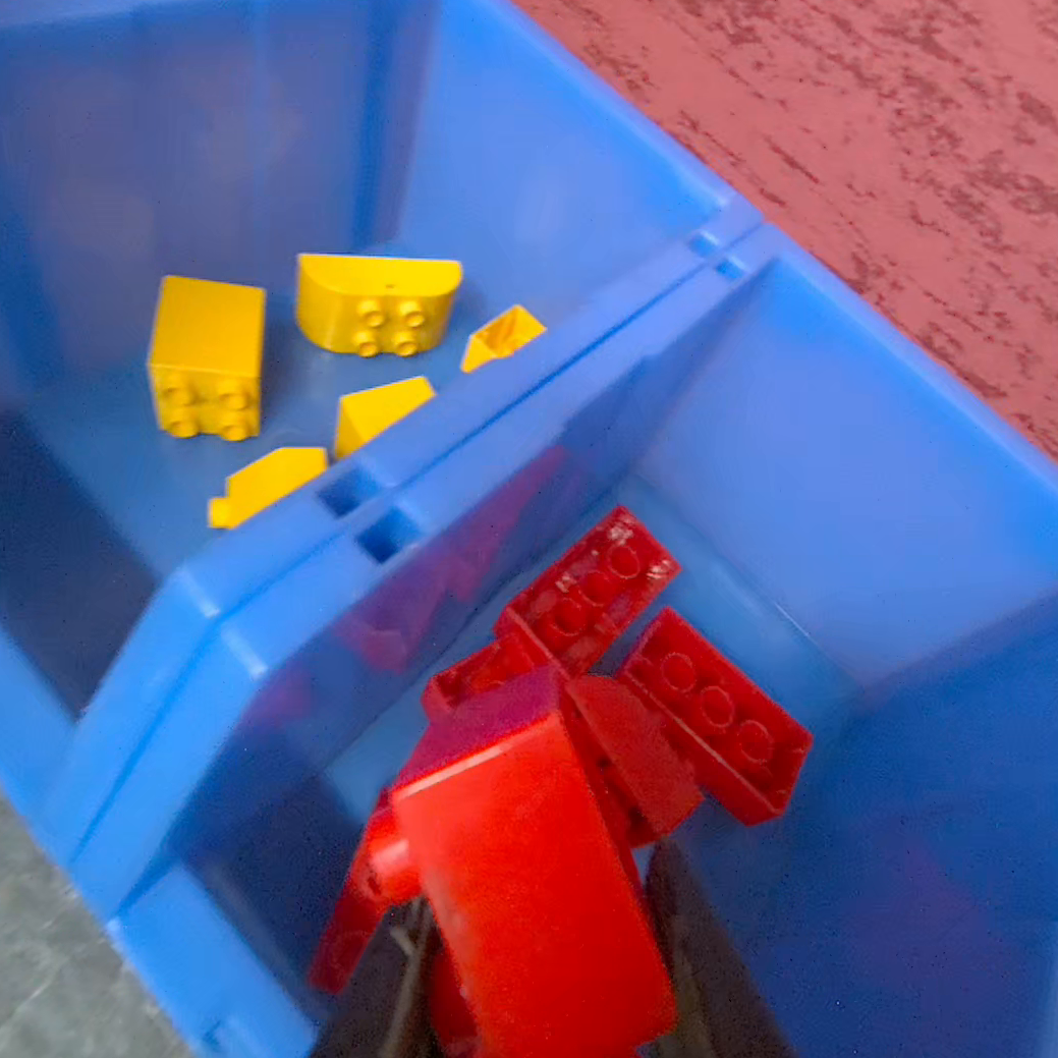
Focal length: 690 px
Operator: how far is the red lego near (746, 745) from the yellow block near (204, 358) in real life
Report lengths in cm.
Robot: Looks like 21.3 cm.
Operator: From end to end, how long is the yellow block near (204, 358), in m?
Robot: 0.048 m.
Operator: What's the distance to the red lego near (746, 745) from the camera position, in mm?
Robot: 228 mm from the camera.
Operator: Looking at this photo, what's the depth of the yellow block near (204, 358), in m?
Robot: It's roughly 0.221 m from the lens.
